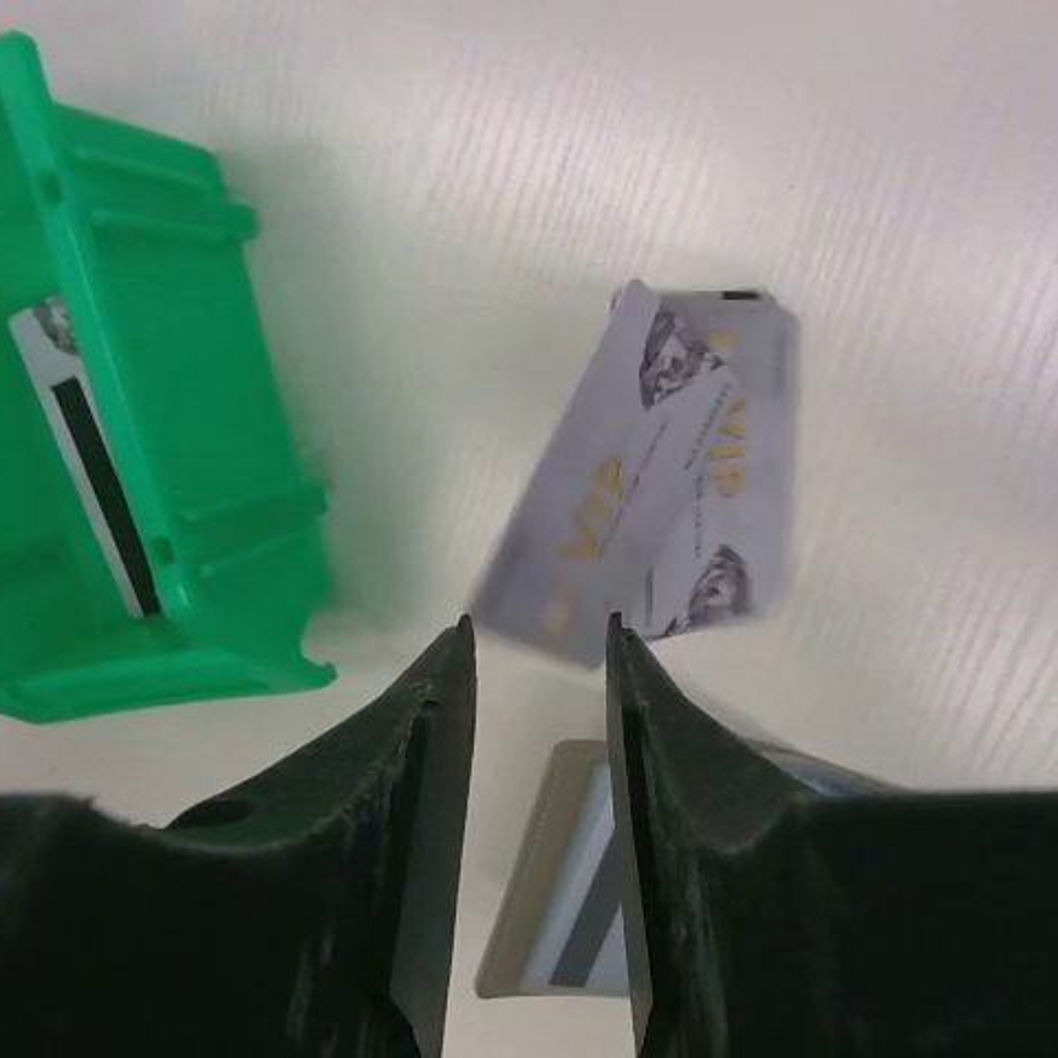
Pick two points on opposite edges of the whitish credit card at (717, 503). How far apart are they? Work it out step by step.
True size ≈ 9.3 cm
Edges: (703, 627), (742, 296)
Size in the image = √((742 − 703)² + (627 − 296)²) = 333 px
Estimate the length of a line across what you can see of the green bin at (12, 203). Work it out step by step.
True size ≈ 17.8 cm
Edges: (98, 117), (98, 710)
Size in the image = 710 − 117 = 593 px
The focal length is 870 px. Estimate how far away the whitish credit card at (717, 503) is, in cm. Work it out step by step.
Distance = focal length × true size / size in the image = 870 × 9.3 / 333 = 24.3 cm
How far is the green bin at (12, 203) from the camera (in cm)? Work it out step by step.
Distance = focal length × true size / size in the image = 870 × 17.8 / 593 = 26.1 cm
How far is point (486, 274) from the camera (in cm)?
26.2
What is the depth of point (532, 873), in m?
0.269
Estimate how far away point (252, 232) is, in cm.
27.2
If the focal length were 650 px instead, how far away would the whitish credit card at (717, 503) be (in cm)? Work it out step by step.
Distance = focal length × true size / size in the image = 650 × 9.3 / 333 = 18.2 cm
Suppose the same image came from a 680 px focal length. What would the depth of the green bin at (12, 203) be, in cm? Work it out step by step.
Distance = focal length × true size / size in the image = 680 × 17.8 / 593 = 20.4 cm
